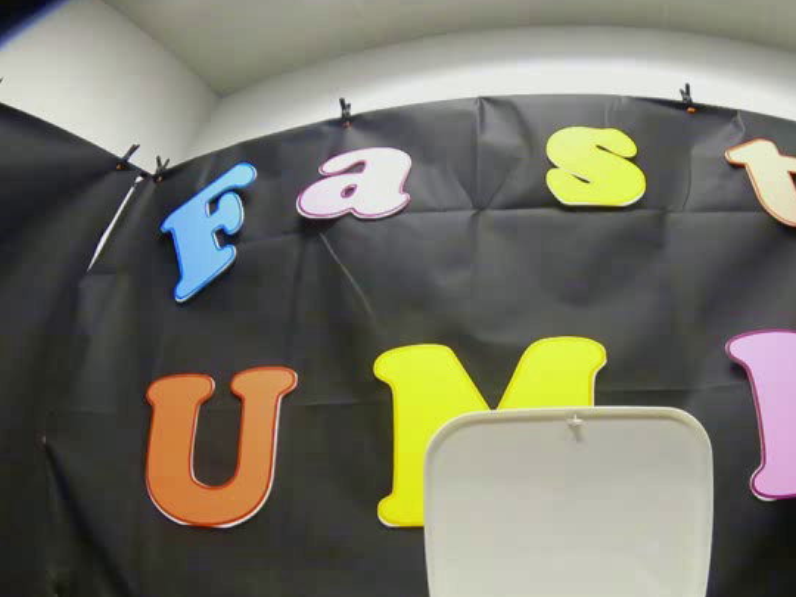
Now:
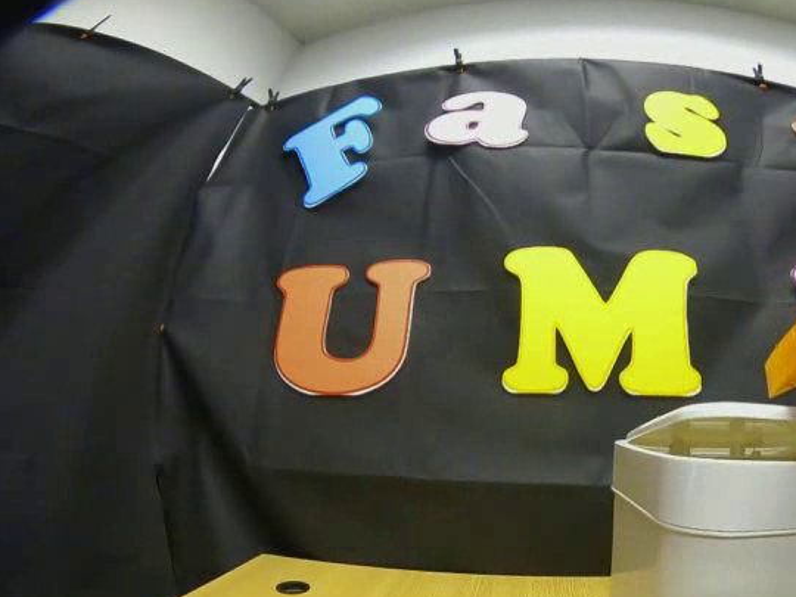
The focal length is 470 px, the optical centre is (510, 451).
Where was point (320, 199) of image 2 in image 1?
[190, 292]
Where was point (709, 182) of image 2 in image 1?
[625, 237]
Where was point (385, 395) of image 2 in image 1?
[255, 529]
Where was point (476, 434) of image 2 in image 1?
[354, 573]
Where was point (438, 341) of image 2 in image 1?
[307, 465]
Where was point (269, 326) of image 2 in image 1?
[140, 444]
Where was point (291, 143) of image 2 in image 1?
[167, 223]
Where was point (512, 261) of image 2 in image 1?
[382, 366]
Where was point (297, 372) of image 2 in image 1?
[167, 499]
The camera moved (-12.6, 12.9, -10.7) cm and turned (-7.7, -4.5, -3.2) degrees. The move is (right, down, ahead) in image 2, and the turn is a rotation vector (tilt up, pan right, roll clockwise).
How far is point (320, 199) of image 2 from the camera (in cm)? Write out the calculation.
Match in image 1: (190, 292)
Lens distortion: too large to triangulate
Depth ≈ 77.0 cm
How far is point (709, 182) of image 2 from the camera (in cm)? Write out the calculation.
Match in image 1: (625, 237)
Lens distortion: too large to triangulate
Depth ≈ 72.6 cm
